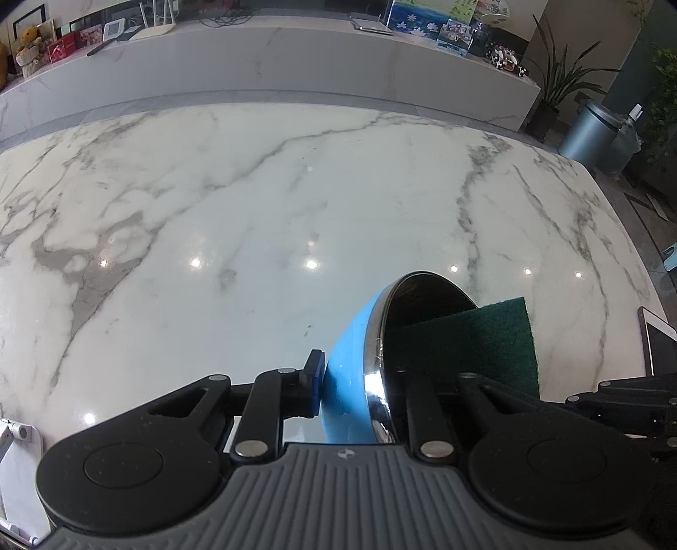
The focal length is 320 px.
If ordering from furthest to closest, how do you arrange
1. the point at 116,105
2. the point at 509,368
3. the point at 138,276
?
the point at 116,105 → the point at 138,276 → the point at 509,368

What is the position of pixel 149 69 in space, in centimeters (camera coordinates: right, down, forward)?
(-84.3, -91.8, 93.3)

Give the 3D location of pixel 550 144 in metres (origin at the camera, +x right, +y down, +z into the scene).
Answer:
(1.216, -0.812, 1.448)

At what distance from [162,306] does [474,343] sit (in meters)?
0.21

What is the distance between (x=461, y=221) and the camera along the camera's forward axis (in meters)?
0.31

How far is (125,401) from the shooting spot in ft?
0.56

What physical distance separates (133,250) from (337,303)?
0.18 metres

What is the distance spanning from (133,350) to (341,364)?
0.17 m

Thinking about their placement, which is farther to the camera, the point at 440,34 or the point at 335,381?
the point at 440,34

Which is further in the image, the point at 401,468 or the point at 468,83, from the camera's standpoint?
the point at 468,83

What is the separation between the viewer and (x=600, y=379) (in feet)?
0.78

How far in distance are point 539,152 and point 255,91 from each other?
118.1 centimetres

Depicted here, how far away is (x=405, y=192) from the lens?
1.038 ft

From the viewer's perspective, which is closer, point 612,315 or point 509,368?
point 509,368

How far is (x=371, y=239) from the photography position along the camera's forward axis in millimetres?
276

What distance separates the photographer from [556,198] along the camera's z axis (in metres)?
0.39

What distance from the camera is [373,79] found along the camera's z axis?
1.17m

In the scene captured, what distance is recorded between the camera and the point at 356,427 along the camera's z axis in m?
0.10

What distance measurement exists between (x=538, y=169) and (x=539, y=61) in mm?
1511

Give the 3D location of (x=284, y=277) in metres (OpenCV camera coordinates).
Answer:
(-0.047, -0.003, 0.242)

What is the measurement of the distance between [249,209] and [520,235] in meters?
0.29

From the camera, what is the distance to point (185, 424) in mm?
64

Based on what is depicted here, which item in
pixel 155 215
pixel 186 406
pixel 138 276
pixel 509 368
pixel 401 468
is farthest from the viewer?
pixel 155 215
